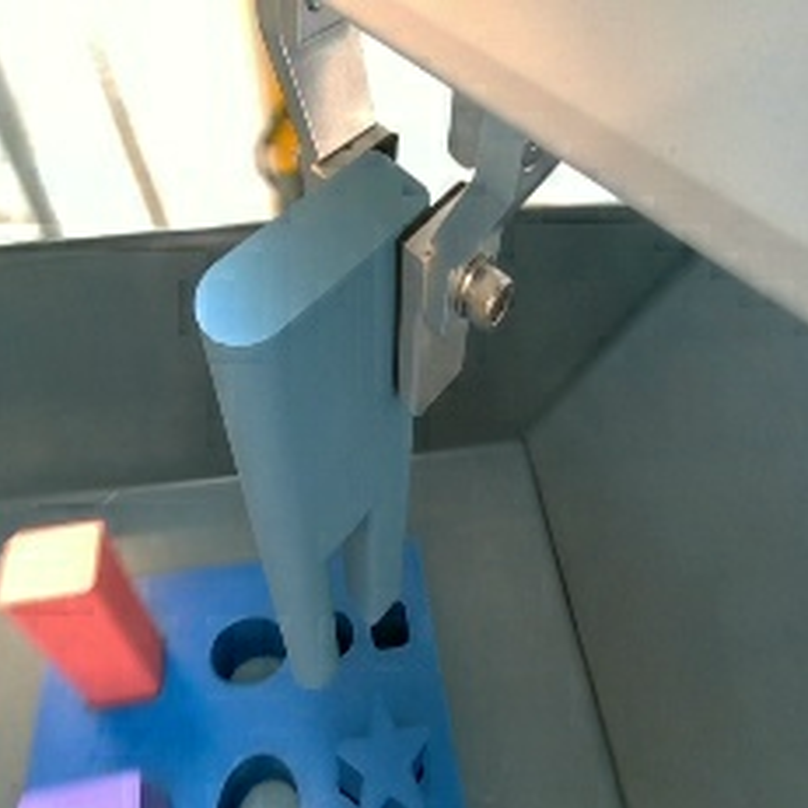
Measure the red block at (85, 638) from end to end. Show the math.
True span: about 9.8 cm
Opposite edges: (31, 530), (118, 703)
Apparent span = sqrt((118 - 31)^2 + (703 - 530)^2) = 194 px
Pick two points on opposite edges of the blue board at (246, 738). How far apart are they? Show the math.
True span: about 22.6 cm
Opposite edges: (34, 758), (448, 721)
Apparent span = sqrt((448 - 34)^2 + (758 - 721)^2) = 416 px
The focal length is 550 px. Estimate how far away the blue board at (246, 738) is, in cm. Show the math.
Distance from the camera = focal length * true span / apparent span = 550 * 22.6 / 416 = 29.9 cm
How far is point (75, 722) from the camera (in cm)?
30.0
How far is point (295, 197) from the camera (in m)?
0.40
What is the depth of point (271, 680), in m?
0.31
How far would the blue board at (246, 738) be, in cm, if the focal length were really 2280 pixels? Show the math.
Distance from the camera = focal length * true span / apparent span = 2280 * 22.6 / 416 = 123.9 cm
